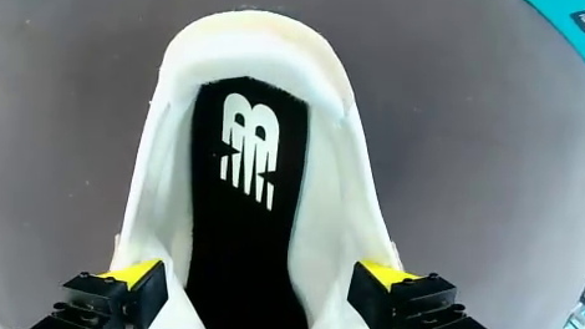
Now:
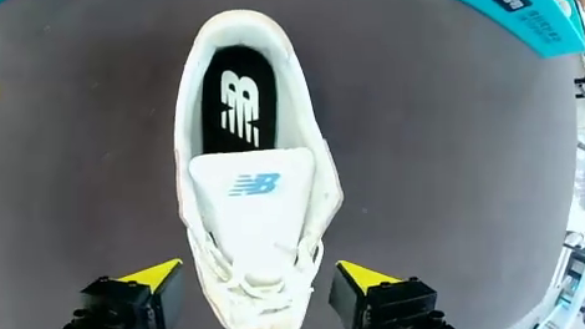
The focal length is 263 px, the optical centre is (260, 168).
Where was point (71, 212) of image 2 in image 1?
[60, 236]
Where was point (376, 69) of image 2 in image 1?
[439, 92]
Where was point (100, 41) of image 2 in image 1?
[81, 40]
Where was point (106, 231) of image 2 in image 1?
[96, 261]
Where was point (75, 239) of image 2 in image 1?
[66, 263]
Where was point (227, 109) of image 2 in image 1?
[227, 152]
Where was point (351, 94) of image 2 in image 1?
[405, 125]
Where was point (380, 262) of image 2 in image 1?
hidden
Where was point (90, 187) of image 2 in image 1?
[76, 214]
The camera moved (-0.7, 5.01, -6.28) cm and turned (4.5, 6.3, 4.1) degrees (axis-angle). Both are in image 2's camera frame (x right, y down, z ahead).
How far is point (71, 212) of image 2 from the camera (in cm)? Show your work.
In image 1: (60, 236)
Lens distortion: too large to triangulate
Depth ≈ 23.8 cm
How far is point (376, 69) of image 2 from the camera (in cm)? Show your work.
In image 1: (439, 92)
Lens distortion: too large to triangulate
Depth ≈ 24.4 cm
